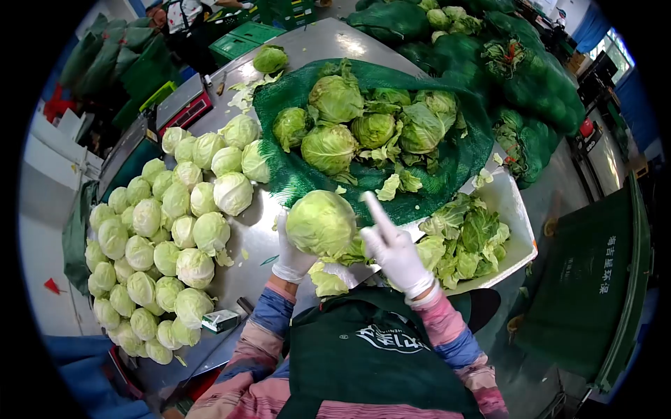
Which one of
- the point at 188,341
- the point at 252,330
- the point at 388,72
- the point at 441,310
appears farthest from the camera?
the point at 388,72

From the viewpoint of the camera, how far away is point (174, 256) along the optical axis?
1.659 feet

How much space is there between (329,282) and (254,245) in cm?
25.6

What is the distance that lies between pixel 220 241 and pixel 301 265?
340 mm

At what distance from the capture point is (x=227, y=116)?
743mm

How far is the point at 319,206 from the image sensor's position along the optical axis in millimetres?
306

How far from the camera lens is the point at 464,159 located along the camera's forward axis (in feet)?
2.012

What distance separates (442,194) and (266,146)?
0.528 metres

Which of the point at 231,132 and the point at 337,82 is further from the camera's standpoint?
the point at 231,132

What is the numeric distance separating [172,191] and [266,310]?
1.580ft

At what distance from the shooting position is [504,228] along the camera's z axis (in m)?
0.800

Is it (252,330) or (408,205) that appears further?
(408,205)

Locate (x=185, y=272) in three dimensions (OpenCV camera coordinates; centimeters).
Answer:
(-45.6, 17.0, 47.3)

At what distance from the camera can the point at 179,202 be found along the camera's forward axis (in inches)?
20.35

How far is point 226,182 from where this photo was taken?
21.17 inches

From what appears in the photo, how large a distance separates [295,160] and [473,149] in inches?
23.56

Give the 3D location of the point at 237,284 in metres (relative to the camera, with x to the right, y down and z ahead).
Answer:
(-0.336, 0.224, 0.585)

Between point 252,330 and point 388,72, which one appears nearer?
point 252,330

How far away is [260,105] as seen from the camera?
537mm

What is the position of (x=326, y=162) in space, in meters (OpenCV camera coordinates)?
(-0.047, -0.133, 0.553)

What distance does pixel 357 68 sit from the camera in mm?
631

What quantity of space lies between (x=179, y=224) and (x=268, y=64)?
736mm

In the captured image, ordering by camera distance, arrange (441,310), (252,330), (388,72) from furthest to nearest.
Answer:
(388,72) → (252,330) → (441,310)
